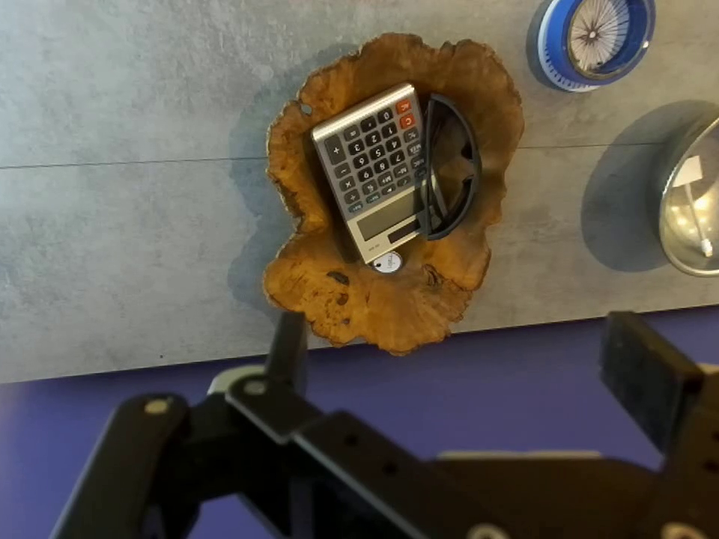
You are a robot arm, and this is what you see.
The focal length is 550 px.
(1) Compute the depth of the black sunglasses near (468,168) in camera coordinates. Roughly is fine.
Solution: 52 cm or so.
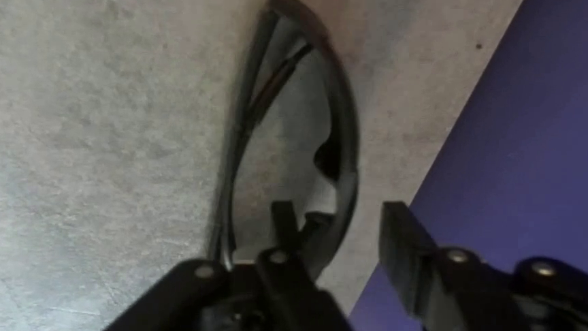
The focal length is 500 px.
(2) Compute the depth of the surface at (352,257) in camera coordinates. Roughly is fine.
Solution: 25 cm or so.
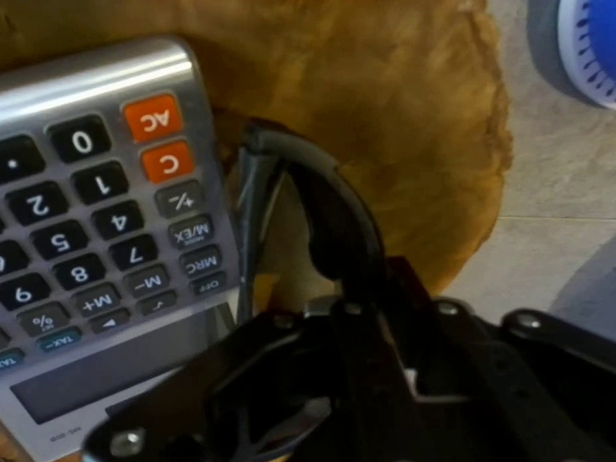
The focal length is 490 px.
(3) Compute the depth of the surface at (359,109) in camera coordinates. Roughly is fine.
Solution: 14 cm or so.
